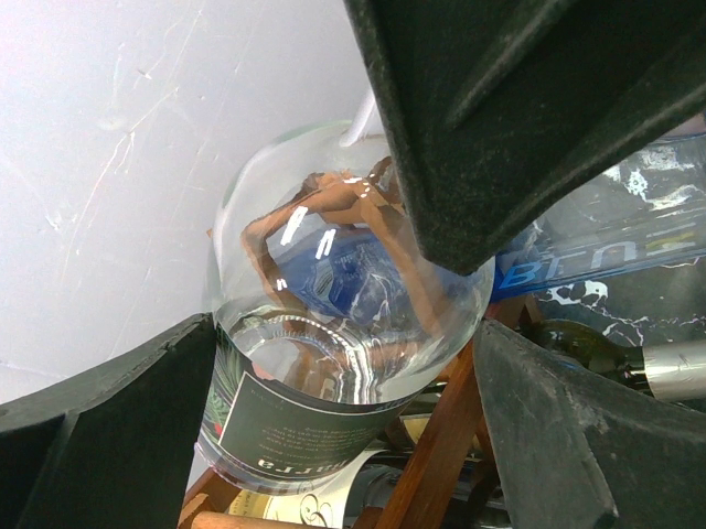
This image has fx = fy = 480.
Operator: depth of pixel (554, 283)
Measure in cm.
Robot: 23.9
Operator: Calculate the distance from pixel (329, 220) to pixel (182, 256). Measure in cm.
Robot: 25.8
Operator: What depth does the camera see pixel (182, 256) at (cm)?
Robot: 35.3
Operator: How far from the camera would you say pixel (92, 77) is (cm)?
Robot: 29.6
